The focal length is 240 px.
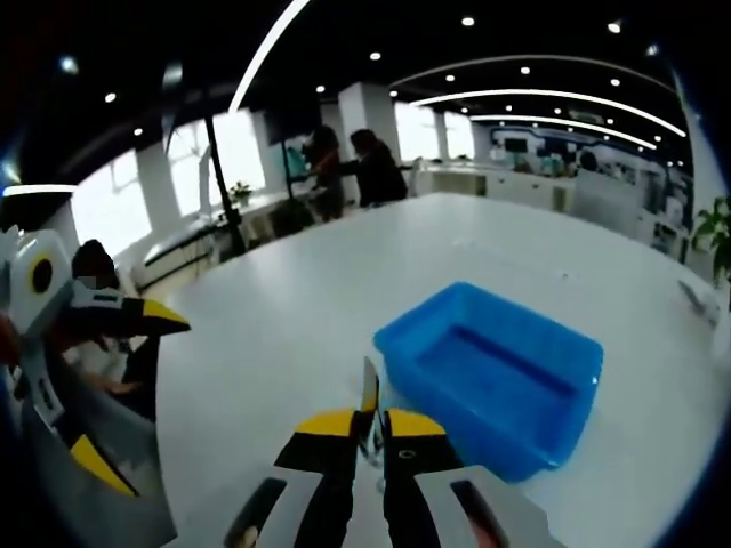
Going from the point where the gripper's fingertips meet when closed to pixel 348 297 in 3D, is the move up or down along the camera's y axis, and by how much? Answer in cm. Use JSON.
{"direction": "up", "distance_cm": 5.1}

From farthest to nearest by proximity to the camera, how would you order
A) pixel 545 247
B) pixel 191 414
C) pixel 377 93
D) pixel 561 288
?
1. pixel 377 93
2. pixel 545 247
3. pixel 561 288
4. pixel 191 414

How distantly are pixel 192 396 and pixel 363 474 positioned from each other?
0.213 meters

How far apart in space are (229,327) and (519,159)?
5.436m

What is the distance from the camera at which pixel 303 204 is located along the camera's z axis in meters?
2.071

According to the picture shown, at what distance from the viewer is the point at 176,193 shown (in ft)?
9.193

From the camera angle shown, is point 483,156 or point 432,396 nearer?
point 432,396

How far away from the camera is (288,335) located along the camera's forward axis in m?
0.291

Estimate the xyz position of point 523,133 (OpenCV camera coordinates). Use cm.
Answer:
(345.5, -352.0, 372.2)

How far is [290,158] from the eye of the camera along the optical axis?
4.968 ft

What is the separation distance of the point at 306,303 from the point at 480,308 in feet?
0.796

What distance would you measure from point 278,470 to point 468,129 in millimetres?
6697

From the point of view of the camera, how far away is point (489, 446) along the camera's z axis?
12.4cm

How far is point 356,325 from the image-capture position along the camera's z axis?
29.3 centimetres

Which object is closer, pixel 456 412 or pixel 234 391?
pixel 456 412

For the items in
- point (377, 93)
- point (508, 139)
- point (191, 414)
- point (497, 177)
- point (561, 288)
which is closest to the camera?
point (191, 414)

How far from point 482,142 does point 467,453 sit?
649.1 cm

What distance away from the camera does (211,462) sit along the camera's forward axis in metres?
0.138

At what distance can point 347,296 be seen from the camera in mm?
354

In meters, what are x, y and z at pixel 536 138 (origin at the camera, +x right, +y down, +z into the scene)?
(3.604, -3.272, 3.506)

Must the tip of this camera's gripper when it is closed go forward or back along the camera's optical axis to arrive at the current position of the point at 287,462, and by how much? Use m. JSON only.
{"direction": "back", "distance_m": 0.066}

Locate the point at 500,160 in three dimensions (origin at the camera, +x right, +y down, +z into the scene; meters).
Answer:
(2.788, -2.752, 4.033)

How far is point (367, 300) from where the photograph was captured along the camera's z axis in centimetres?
33.8

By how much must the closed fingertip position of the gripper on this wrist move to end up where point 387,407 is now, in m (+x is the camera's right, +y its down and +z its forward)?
(0.012, 0.039, 0.065)

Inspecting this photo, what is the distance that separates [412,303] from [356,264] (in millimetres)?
168

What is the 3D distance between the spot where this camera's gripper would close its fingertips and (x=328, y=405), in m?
0.093

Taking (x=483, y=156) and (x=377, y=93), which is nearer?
(x=377, y=93)
